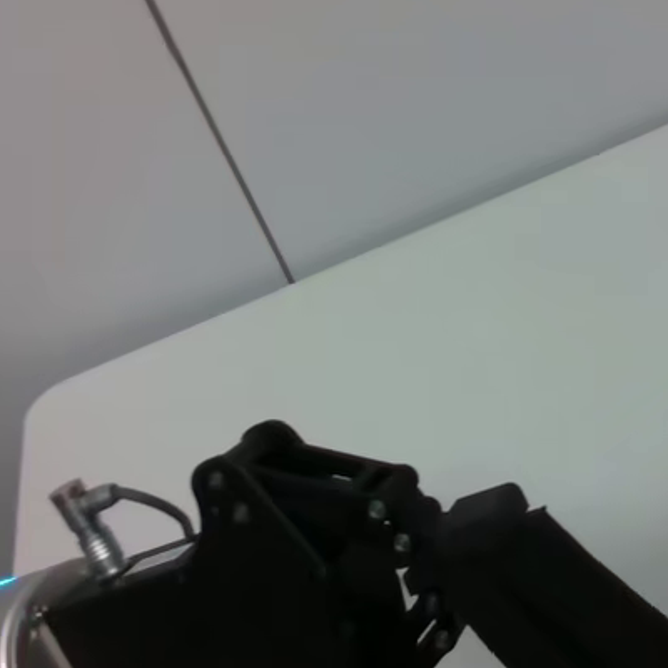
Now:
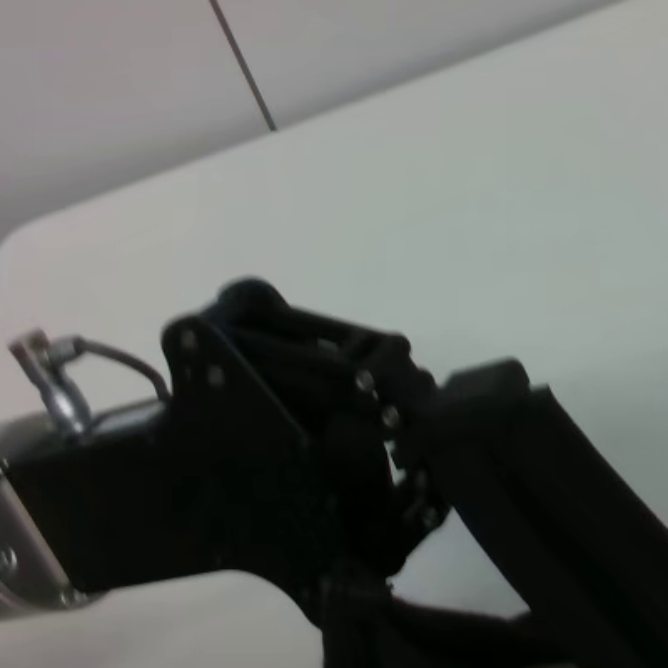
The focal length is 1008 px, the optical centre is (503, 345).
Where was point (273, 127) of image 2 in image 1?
[291, 280]
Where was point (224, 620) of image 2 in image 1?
out of view
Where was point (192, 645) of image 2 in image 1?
out of view
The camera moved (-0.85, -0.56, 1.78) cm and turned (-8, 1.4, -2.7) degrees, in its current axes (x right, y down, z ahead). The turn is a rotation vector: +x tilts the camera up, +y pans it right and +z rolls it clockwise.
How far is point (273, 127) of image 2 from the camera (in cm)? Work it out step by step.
In image 1: (291, 280)
Lens distortion: small
With the camera's turn undone = (291, 280) rotated by (8, -1.4, 2.7) degrees = (267, 125)
Disparity in x = 267 - 273 = -6 px, too small to triangulate
Depth ≈ 56.5 cm
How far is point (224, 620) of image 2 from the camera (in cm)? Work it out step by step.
In image 1: out of view, so can't triangulate
Depth ≈ 34.3 cm
